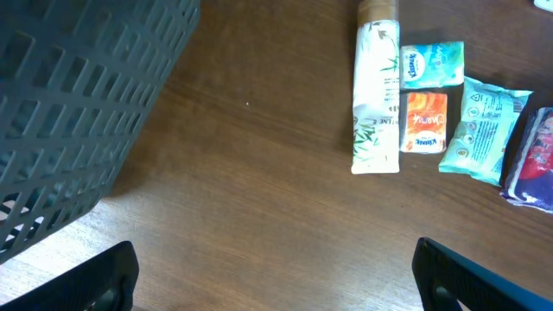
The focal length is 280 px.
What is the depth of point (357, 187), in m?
0.383
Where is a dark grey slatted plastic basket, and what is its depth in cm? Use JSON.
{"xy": [91, 51], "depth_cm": 19.8}
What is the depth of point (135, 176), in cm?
38.5
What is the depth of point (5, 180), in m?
0.182
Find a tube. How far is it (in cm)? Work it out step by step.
Pixel: (377, 55)
Edges: (353, 86), (398, 87)
Apparent size = √((398 − 353)² + (87 − 86)²) = 45 px
Physical size ≈ 5.2 cm
Depth = focal length × physical size / apparent size = 280 × 5.2 / 45 = 32.4 cm
